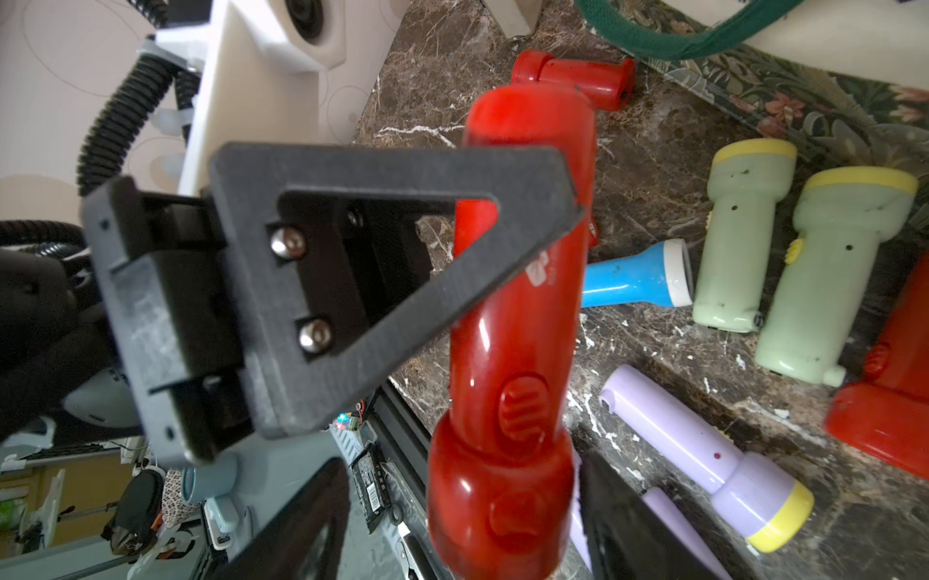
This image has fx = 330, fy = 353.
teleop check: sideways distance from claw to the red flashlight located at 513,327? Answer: right: 1.2 centimeters
